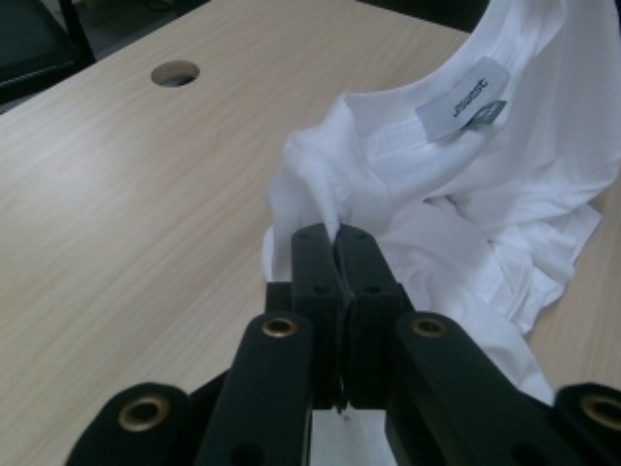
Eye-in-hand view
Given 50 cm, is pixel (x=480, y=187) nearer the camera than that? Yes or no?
yes

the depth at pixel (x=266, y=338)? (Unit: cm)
roughly 6.8 cm

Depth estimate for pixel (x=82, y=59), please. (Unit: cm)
roughly 87.5 cm

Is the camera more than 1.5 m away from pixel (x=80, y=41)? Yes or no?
no

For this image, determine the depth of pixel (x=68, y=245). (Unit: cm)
roughly 28.0 cm

